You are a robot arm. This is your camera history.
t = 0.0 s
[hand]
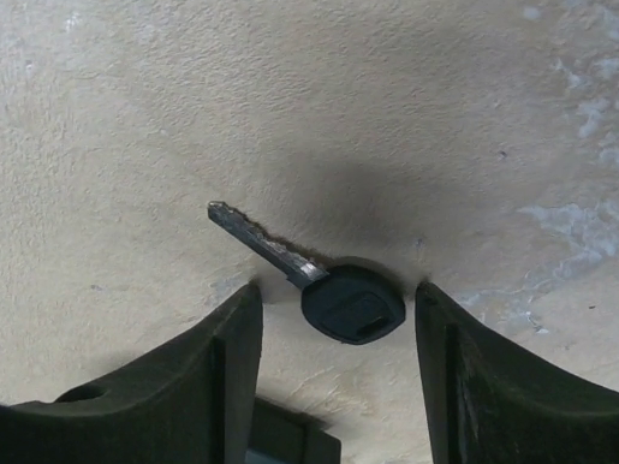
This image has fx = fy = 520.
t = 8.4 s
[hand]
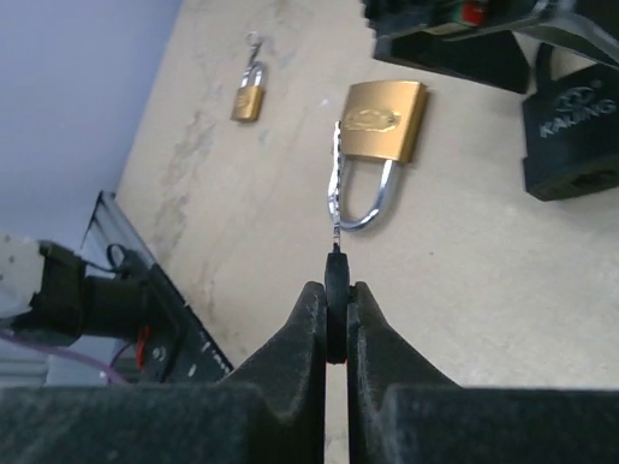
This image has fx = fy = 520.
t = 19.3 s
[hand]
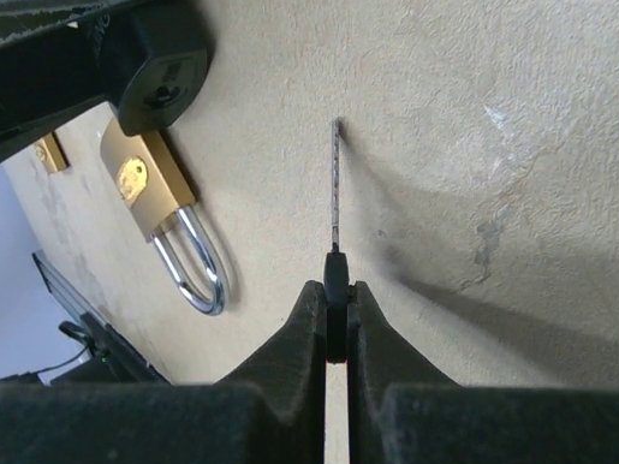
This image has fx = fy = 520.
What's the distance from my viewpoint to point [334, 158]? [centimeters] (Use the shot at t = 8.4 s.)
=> 36.5 cm
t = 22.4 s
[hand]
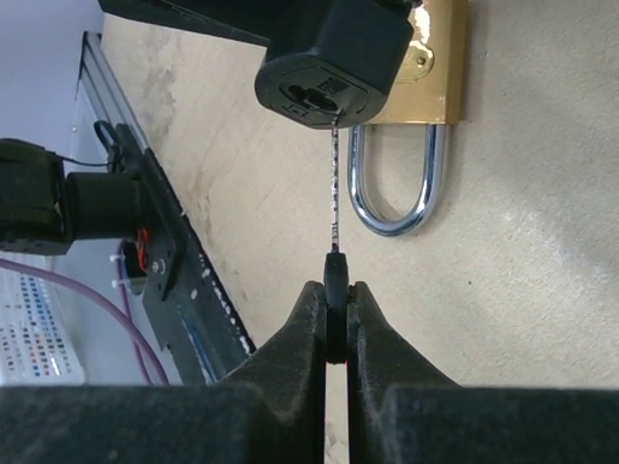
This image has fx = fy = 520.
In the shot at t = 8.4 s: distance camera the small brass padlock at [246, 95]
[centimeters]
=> 49.1 cm
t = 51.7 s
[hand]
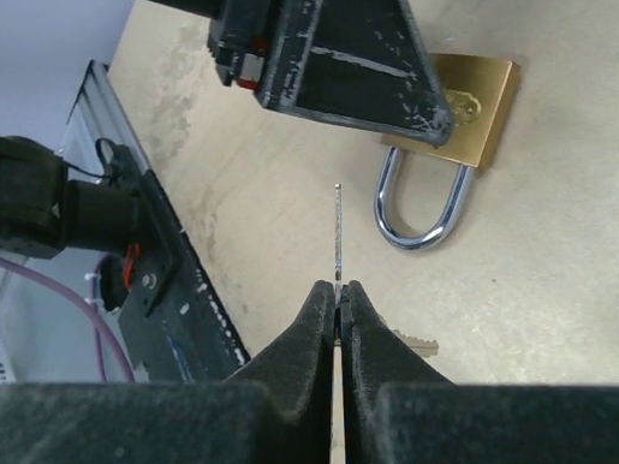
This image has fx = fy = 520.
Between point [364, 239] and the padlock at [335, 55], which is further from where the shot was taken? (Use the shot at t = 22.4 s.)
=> point [364, 239]
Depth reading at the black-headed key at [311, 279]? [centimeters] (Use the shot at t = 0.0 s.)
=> 14.5 cm
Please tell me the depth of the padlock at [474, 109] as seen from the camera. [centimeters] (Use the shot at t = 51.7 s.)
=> 24.1 cm
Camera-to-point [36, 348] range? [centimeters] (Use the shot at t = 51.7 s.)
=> 70.6 cm
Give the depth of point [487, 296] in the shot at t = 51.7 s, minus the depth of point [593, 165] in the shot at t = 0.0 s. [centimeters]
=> 12.1 cm
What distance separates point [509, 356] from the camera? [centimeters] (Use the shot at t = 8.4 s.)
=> 24.4 cm
